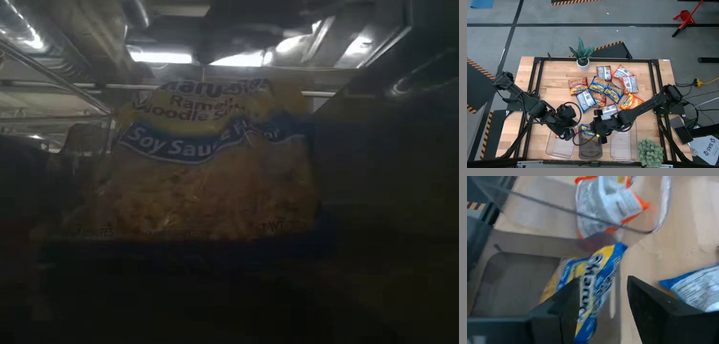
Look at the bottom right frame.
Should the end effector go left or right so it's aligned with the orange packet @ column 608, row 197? Right.
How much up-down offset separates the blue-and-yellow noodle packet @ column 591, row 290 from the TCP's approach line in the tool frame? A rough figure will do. Down: 0.02 m.
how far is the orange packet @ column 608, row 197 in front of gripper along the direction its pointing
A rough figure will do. 0.14 m.
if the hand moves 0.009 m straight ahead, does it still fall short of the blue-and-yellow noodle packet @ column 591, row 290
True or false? True.
